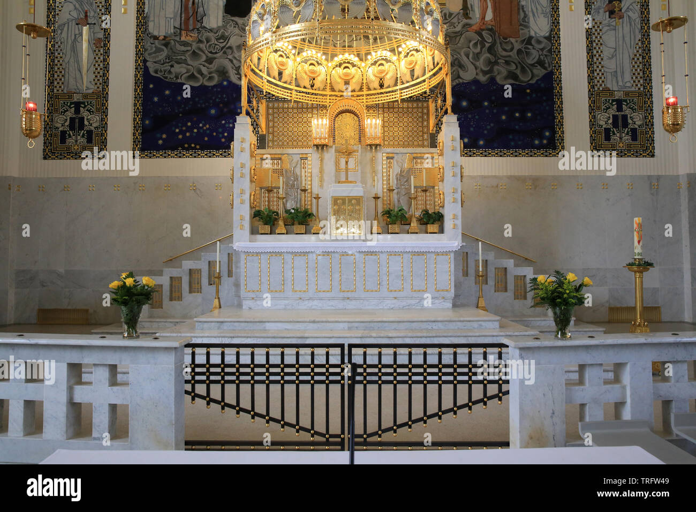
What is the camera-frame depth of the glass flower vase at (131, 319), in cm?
500.0
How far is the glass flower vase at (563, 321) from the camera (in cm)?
463.7
